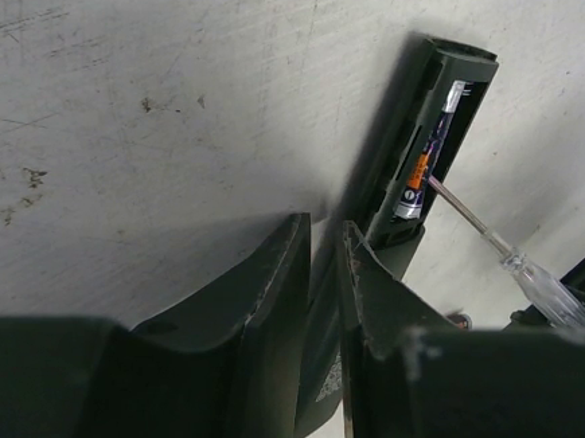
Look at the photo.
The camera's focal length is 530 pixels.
> If the battery located at column 409, row 208 were pushed sideways toward the image's nearest edge, would it go right or left?
right
> Imagine wiping the image blank with a sideways stroke beginning at the right border. Does the battery located at column 409, row 208 vanish ahead of the centre point?
yes
